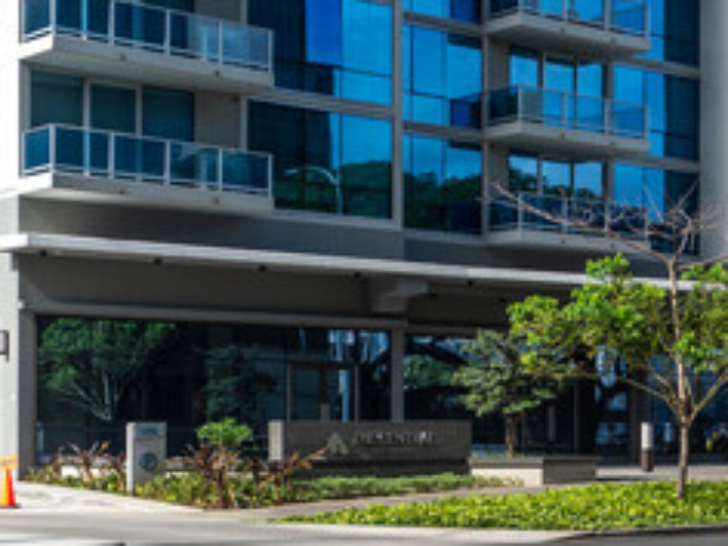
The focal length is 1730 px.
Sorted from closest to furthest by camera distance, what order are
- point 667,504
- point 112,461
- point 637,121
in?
point 667,504 < point 112,461 < point 637,121

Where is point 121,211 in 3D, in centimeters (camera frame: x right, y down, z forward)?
(-492, -127, 3621)

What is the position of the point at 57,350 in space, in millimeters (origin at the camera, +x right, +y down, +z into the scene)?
(-6039, 1517, 35317)

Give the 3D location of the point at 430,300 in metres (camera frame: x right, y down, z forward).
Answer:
(1.58, 0.66, 41.08)

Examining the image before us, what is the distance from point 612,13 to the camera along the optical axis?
146ft

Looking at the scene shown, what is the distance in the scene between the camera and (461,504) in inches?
1071

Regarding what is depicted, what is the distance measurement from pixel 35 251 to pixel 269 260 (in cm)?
466

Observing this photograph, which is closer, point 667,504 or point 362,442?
point 667,504

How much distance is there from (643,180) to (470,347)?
9.84 meters

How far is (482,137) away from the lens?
43.1 metres

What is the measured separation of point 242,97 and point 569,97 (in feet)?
31.2

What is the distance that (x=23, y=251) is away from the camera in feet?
113

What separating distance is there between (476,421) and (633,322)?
16526 millimetres

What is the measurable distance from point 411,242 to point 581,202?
4957 mm

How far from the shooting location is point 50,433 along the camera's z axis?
1393 inches

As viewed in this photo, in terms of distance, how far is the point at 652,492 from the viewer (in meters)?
28.6

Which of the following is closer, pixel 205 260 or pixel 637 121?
pixel 205 260

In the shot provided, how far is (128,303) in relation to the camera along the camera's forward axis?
35.9m

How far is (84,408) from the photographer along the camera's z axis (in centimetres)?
3574

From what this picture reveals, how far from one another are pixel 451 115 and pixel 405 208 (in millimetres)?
2781

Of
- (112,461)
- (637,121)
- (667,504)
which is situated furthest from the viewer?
(637,121)

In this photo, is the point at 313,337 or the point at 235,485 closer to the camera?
the point at 235,485

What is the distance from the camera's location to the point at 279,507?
29.1 m
